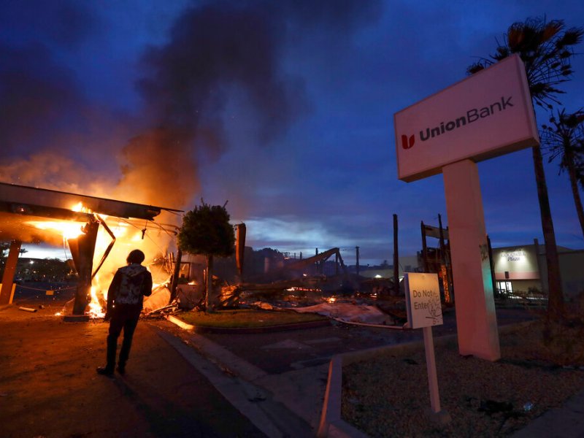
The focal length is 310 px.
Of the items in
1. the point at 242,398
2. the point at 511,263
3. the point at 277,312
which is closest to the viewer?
the point at 242,398

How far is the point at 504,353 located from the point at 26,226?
1926 centimetres

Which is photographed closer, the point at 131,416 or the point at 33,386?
the point at 131,416

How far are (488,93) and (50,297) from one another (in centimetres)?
2745

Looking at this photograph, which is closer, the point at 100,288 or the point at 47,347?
the point at 47,347

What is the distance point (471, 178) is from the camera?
545cm

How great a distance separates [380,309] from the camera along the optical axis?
1055 centimetres

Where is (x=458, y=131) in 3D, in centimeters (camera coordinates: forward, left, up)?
(570, -318, 166)

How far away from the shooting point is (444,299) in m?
17.0

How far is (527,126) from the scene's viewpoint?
4.80 meters

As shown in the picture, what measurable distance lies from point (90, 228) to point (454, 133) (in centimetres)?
1232

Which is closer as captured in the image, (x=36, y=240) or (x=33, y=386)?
(x=33, y=386)

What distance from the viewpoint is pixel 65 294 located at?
2535 cm

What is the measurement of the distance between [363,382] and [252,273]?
33606 millimetres

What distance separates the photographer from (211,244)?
11.5 m

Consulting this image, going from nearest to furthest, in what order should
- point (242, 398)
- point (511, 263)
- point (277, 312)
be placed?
point (242, 398)
point (277, 312)
point (511, 263)

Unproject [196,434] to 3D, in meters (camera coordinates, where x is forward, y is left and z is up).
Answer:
(2.80, 0.86, -1.95)

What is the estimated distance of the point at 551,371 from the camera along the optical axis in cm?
420

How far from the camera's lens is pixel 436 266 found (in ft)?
56.4

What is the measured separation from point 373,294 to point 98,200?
16.9 metres

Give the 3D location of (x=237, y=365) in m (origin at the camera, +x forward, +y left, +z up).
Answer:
(5.10, 0.89, -2.43)

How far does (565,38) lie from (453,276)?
32.2ft

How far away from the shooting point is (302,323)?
8.91m
